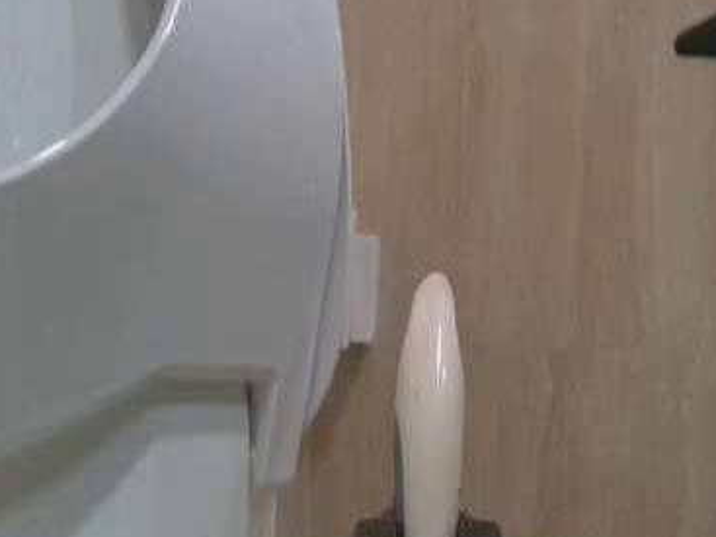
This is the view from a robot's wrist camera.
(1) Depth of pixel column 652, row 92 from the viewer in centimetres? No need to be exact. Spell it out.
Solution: Fifty-one centimetres
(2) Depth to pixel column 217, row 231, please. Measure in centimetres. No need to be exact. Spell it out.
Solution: Twenty-seven centimetres
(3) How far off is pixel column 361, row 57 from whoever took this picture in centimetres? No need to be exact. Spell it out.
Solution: Seventy-four centimetres
